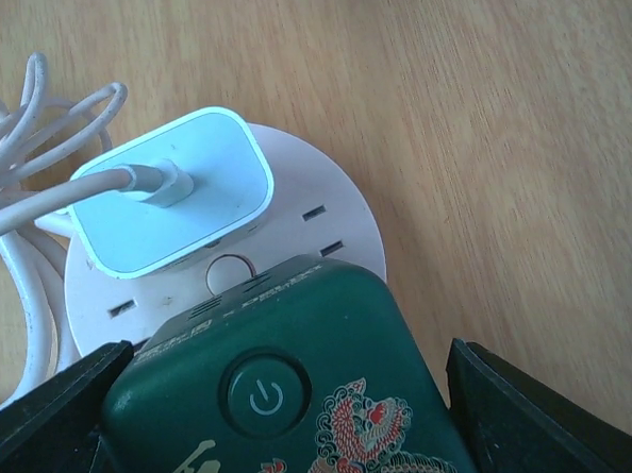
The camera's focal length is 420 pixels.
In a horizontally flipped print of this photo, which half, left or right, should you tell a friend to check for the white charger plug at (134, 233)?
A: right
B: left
A
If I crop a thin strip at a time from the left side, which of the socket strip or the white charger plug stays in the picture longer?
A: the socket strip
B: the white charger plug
A
